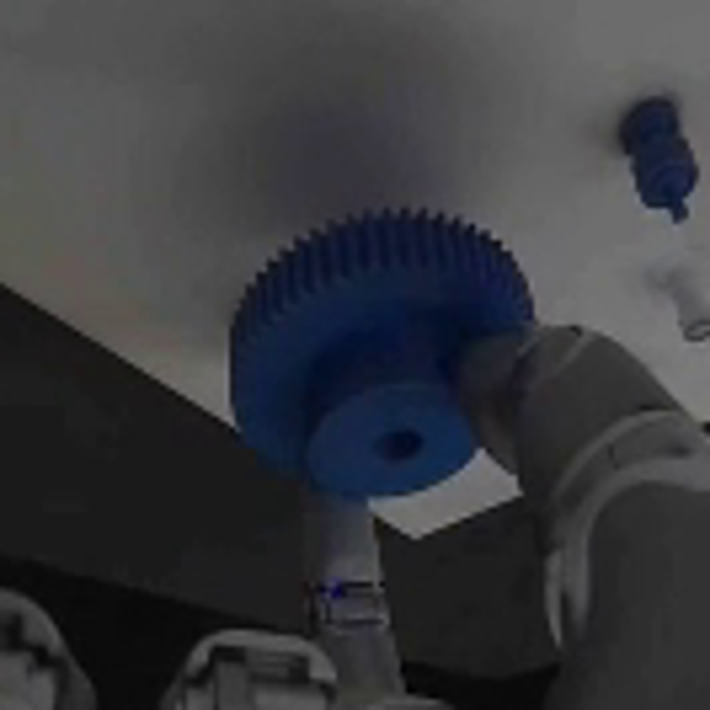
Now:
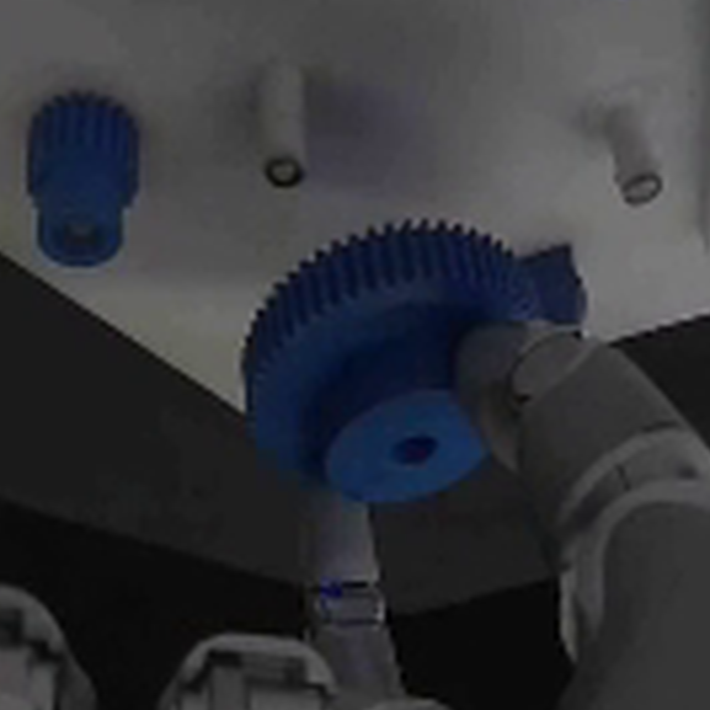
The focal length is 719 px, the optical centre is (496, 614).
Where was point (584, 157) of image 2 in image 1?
[652, 305]
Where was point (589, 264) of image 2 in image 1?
[661, 380]
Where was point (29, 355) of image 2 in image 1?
[207, 481]
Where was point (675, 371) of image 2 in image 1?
out of view
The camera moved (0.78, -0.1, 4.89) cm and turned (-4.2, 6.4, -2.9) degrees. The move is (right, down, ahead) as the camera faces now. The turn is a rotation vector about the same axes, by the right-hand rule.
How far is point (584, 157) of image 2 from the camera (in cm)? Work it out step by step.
In image 1: (652, 305)
Lens distortion: too large to triangulate
Depth by eye ≈ 15.7 cm
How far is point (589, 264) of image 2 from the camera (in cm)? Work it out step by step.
In image 1: (661, 380)
Lens distortion: too large to triangulate
Depth by eye ≈ 20.1 cm
